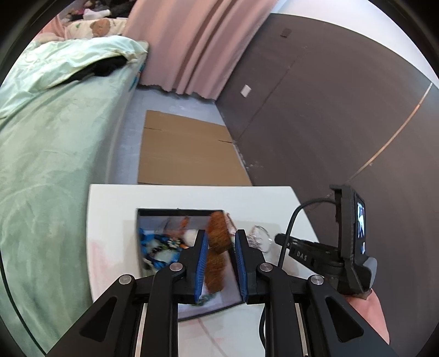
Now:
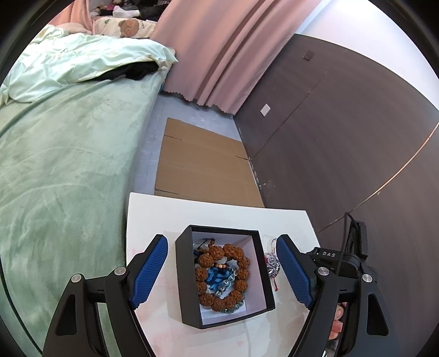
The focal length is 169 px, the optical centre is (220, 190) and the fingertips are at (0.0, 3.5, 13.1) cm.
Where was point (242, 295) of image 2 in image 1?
[214, 285]
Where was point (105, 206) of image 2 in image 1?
[68, 202]
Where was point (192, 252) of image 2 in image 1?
[140, 238]
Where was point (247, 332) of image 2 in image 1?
[226, 327]
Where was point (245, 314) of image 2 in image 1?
[219, 308]
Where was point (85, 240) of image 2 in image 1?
[50, 239]
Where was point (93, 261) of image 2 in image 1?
[58, 258]
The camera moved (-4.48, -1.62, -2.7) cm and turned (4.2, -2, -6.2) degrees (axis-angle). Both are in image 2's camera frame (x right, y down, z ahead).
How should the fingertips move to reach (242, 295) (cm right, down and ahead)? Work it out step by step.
In image 1: (214, 285)
Lens distortion: too large to triangulate
Depth by eye ≈ 19.7 cm
Right of the camera ≈ 2.9 cm
Down from the camera ≈ 14.2 cm
From the fingertips = (right, down, depth) − fingertips = (2.9, 14.2, 19.7) − (0.0, 3.5, 13.1) = (2.9, 10.7, 6.6) cm
Between the fingers? no
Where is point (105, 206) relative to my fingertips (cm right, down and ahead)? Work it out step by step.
In image 1: (68, 202)
Lens distortion: too large to triangulate
Depth by eye ≈ 19.6 cm
Right of the camera ≈ -16.1 cm
Down from the camera ≈ 2.1 cm
From the fingertips = (right, down, depth) − fingertips = (-16.1, 2.1, 19.6) − (0.0, 3.5, 13.1) = (-16.1, -1.4, 6.5) cm
Between the fingers? no
